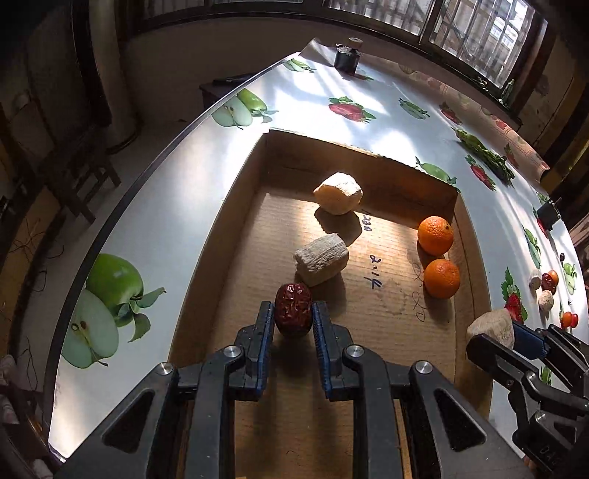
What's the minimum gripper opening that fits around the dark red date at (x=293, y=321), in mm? 19 mm
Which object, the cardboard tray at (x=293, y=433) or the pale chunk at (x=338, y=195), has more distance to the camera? the pale chunk
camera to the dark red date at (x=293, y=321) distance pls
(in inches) 4.4 in
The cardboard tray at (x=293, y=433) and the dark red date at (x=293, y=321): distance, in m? 0.076 m
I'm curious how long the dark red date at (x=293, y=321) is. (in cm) 3.0 cm
